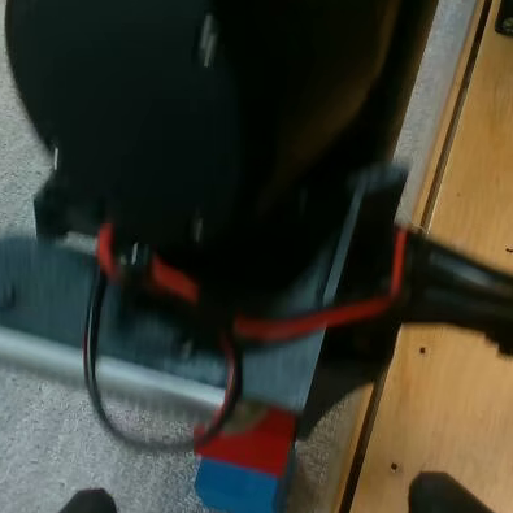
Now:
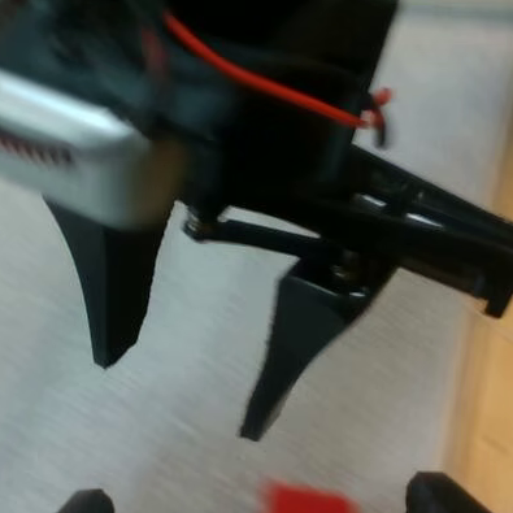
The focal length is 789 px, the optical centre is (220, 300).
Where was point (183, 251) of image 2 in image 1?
hidden
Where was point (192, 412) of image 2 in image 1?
hidden
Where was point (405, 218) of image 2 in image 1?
moved
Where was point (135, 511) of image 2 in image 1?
[67, 419]
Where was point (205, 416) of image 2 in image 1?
hidden
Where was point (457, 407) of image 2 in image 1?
hidden
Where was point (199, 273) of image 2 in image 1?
hidden
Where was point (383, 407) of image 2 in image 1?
hidden
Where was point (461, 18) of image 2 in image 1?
out of view
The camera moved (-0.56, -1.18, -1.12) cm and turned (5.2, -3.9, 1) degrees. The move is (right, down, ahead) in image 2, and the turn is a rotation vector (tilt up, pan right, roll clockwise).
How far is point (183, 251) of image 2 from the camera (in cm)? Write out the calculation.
Match in image 1: hidden, so can't triangulate
Estimated depth ≈ 55.2 cm
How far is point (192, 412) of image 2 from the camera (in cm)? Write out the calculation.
Match in image 1: hidden, so can't triangulate
Estimated depth ≈ 48.5 cm
